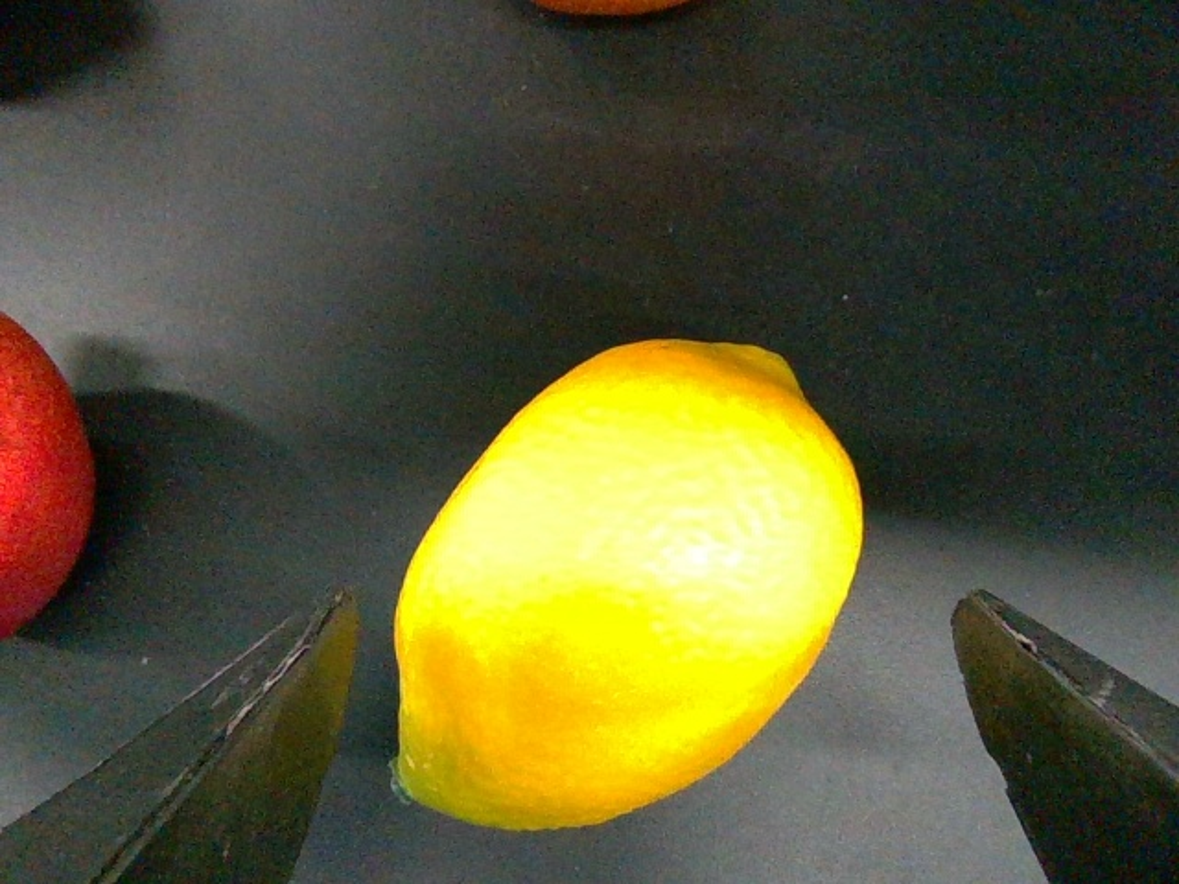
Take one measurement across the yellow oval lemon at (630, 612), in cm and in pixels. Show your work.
Physical span: about 5.9 cm
Edges: (469, 474), (764, 727)
Span in pixels = sqrt((764 - 469)^2 + (727 - 474)^2) = 389 px
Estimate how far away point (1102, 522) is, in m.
0.163
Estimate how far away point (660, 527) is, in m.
0.100
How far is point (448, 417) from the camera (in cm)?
18.1
